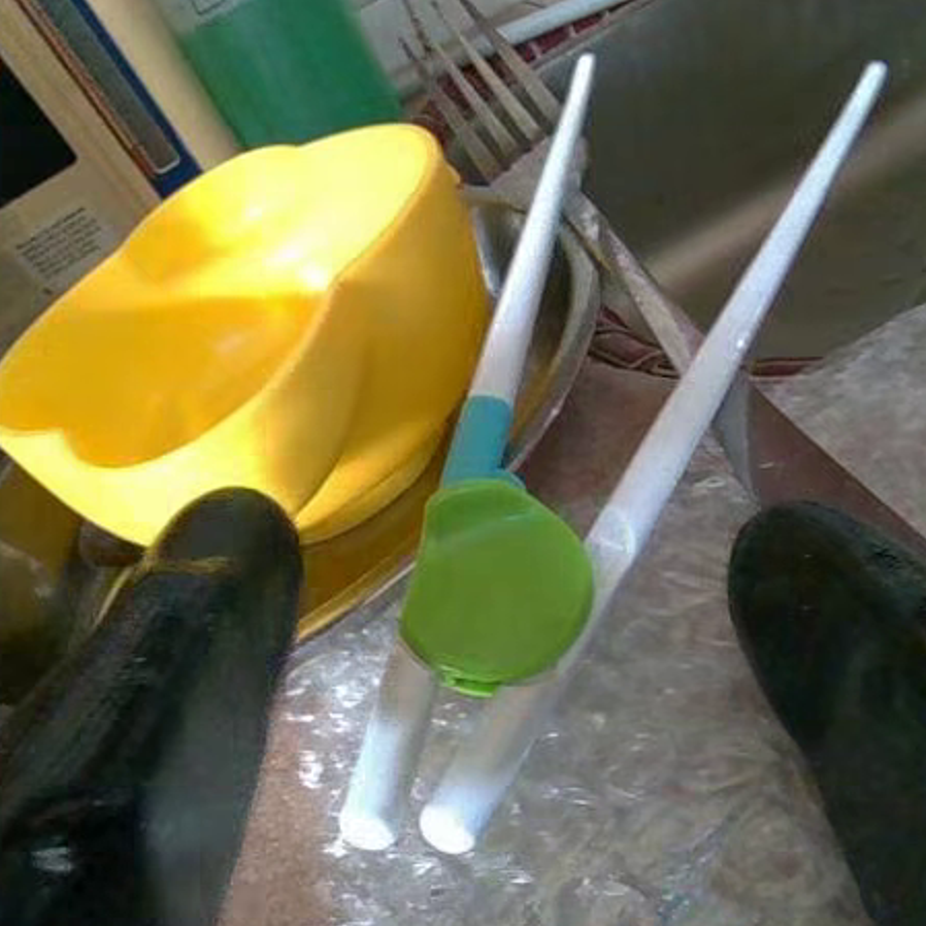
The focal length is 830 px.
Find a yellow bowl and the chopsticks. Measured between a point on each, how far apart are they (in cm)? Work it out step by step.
Yellow bowl: at (248, 337), depth ≈ 22.1 cm
Chopsticks: at (514, 510), depth ≈ 10.5 cm
Difference across the image ≈ 7.8 cm
Depth difference = 22.1 - 10.5 = 11.6 cm
Straight-line distance = sqrt(difference across the image^2 + depth difference^2) = sqrt(7.8^2 + 11.6^2) = 14.0 cm
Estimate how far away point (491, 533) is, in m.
0.104
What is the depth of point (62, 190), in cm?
29.2
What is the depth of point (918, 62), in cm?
44.6
